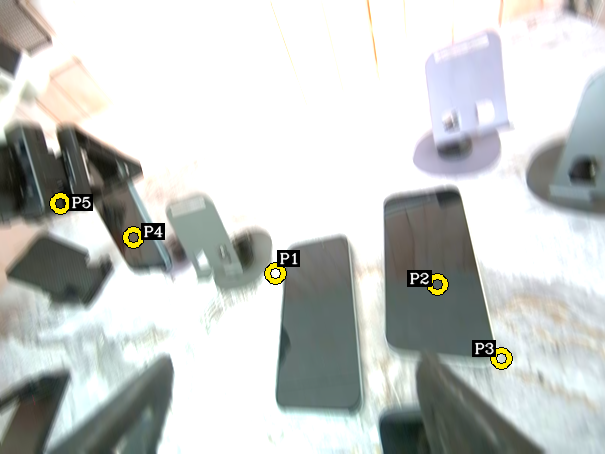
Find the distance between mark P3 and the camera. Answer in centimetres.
Approximately 17.6 cm

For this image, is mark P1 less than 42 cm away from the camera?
Yes

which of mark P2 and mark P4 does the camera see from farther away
Mark P4

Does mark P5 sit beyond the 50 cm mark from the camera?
No

